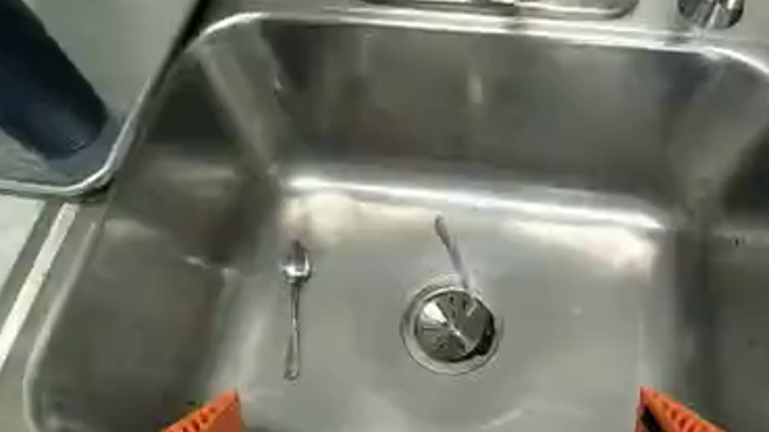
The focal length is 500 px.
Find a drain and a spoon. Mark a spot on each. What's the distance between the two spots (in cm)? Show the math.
Drain: pixel (449, 331), depth ~ 56.5 cm
Spoon: pixel (298, 268), depth ~ 57.9 cm
Difference in the image plane ~ 19.0 cm
Depth difference = 57.9 - 56.5 = 1.4 cm
Total distance = sqrt(difference in the image plane**2 + depth difference**2) = sqrt(19.0**2 + 1.4**2) = 19.1 cm
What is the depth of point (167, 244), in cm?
45.2
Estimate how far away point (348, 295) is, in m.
0.58
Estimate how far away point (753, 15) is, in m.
0.43
